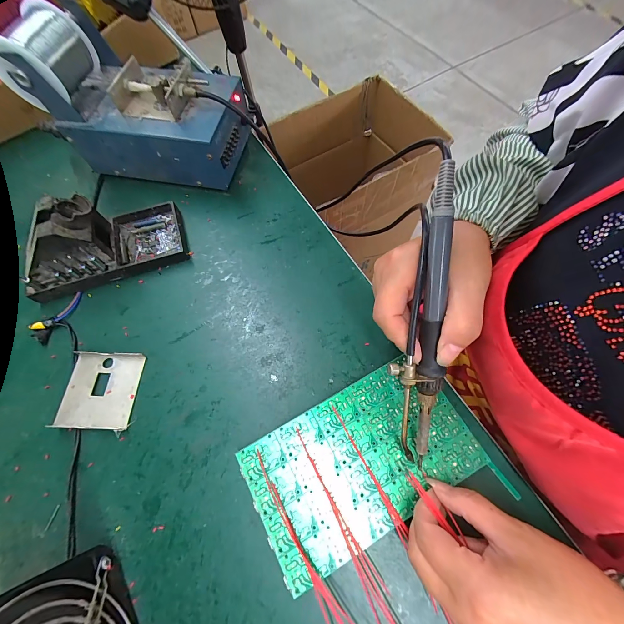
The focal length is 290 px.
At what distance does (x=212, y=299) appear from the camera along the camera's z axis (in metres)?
0.30

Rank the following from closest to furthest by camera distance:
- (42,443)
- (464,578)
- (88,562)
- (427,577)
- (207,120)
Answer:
1. (464,578)
2. (427,577)
3. (88,562)
4. (42,443)
5. (207,120)

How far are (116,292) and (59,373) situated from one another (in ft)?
0.31

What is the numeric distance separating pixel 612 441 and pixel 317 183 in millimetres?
957

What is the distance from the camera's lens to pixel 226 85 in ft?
1.14

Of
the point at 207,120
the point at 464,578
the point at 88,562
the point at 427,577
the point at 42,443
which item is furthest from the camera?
the point at 207,120

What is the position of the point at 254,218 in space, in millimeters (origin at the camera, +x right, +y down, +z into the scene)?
(-70, -113, 347)

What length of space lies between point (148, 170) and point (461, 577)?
472 mm

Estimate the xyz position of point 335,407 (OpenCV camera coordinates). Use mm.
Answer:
(21, 82, 246)

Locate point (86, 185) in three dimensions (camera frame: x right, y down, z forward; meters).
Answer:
(-0.298, -0.166, 0.378)

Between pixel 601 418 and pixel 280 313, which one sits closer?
pixel 601 418

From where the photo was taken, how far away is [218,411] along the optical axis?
10.28 inches

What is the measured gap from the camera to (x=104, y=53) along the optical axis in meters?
0.34

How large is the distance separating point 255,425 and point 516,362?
0.20 m

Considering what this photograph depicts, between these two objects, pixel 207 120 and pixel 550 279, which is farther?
pixel 207 120

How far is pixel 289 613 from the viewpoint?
0.676 feet

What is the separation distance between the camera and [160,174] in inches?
14.08

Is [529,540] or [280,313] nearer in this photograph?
[529,540]

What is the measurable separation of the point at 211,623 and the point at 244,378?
174 mm

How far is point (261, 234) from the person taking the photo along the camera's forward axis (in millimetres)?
339

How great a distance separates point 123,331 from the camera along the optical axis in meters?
0.29

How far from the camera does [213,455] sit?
24.8 centimetres

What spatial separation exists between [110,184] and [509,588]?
0.54m
